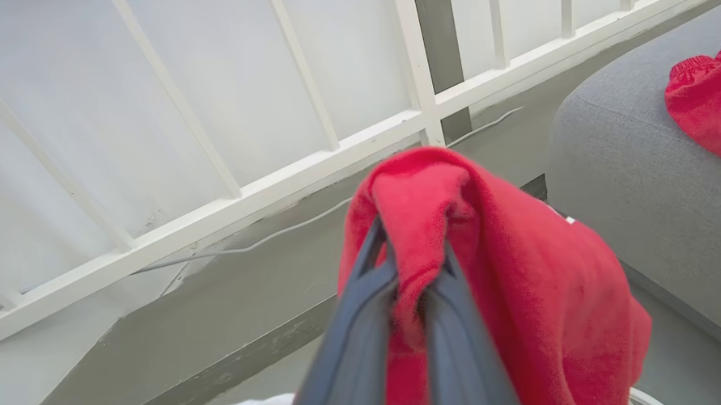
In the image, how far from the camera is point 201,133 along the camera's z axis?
25.46 inches

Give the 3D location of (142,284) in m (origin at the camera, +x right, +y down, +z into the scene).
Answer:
(-0.456, 0.172, 0.862)

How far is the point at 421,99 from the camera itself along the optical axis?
2.482 feet

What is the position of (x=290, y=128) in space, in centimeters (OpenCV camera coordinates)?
(-16.2, -17.7, 94.5)

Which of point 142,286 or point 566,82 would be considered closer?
point 142,286

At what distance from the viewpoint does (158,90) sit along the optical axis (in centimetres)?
80.6

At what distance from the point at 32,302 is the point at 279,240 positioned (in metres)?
0.42

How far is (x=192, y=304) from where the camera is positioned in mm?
815

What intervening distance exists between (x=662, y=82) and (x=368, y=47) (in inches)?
24.83

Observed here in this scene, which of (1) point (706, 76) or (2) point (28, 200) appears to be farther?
(2) point (28, 200)

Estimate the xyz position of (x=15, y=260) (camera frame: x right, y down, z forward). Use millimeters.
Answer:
(-574, 97, 682)

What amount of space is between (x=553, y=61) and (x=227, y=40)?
27.28 inches

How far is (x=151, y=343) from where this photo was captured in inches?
29.97

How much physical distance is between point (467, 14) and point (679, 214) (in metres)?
0.71

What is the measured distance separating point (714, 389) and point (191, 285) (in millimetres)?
911

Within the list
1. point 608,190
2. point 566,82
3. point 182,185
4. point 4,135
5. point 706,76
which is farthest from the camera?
point 566,82

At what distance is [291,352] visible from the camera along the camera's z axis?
2.388ft

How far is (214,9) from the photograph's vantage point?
776mm

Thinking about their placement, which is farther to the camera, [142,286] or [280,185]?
[142,286]

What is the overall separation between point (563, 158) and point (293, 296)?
0.52m

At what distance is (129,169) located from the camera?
852 mm

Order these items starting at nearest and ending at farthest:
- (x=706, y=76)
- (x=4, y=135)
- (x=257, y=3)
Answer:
(x=706, y=76) → (x=4, y=135) → (x=257, y=3)

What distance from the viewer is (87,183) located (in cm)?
82.8
